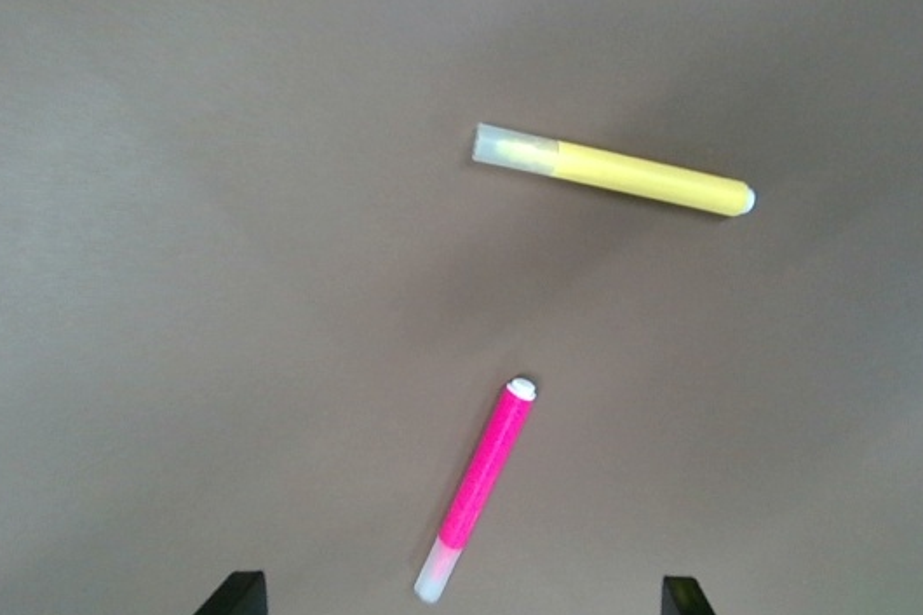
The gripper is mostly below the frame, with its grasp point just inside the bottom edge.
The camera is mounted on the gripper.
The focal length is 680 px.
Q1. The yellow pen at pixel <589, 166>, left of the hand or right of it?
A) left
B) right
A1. B

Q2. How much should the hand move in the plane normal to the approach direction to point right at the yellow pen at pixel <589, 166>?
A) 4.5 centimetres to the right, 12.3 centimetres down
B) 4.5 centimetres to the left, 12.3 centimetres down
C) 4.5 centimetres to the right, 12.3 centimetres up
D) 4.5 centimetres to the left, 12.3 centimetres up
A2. C

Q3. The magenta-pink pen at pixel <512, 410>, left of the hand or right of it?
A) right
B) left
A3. A

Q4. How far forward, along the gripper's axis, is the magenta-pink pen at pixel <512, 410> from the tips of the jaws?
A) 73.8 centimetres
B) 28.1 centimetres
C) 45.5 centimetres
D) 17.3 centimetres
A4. D

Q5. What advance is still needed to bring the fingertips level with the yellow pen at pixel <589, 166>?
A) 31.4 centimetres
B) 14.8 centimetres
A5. B

